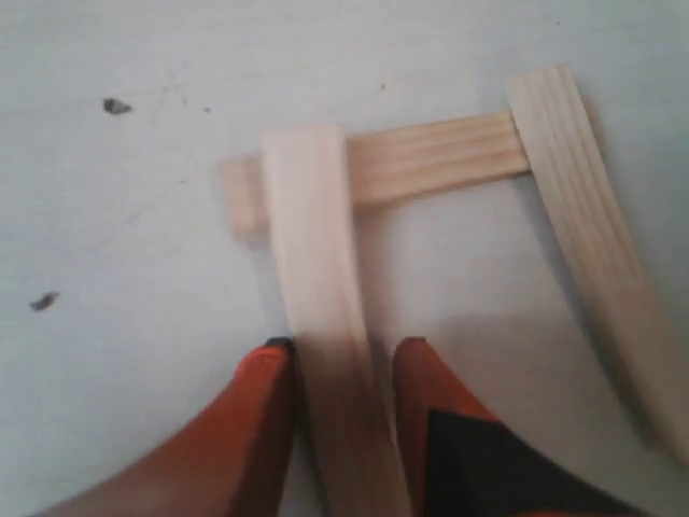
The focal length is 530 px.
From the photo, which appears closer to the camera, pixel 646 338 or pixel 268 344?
pixel 268 344

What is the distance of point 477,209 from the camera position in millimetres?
154

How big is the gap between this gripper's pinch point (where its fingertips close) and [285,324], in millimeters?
25

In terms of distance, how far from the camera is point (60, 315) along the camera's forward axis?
0.13 metres

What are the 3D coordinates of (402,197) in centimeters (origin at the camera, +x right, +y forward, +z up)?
(1.6, 13.9, 1.0)

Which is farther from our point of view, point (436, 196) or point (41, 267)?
point (436, 196)

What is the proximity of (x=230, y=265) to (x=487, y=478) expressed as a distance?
87 mm

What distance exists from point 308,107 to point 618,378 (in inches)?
4.63

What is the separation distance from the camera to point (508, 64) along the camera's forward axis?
16.7 centimetres

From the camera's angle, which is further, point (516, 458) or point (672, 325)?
point (672, 325)

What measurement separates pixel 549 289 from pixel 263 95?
99 mm

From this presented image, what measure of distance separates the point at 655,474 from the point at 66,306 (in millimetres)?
163

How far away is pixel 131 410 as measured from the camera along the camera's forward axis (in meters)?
0.13

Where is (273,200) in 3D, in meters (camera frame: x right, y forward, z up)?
(-0.016, 0.123, 0.008)

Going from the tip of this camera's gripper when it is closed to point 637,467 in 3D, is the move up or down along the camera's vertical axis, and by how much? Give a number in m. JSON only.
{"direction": "down", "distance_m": 0.034}

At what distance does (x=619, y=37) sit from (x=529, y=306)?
3.87 inches

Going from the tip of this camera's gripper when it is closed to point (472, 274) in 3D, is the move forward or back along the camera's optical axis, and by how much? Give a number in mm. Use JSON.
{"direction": "forward", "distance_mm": 32}

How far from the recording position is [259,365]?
0.327 feet

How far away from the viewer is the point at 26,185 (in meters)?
0.13

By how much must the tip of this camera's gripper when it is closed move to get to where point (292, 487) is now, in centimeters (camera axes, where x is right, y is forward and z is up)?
(-1.3, 0.1, -2.5)

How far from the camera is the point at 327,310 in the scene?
12.0cm

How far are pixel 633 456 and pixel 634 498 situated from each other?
0.037ft

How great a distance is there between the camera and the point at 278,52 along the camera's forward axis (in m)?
0.15

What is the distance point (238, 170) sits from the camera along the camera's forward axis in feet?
0.43

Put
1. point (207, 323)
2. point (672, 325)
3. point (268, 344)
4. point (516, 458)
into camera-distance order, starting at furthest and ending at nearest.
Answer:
point (672, 325)
point (207, 323)
point (268, 344)
point (516, 458)

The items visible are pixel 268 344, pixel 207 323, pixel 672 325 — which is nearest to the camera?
pixel 268 344

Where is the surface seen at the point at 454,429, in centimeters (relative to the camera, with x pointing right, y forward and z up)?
(1.7, 8.0, -2.9)
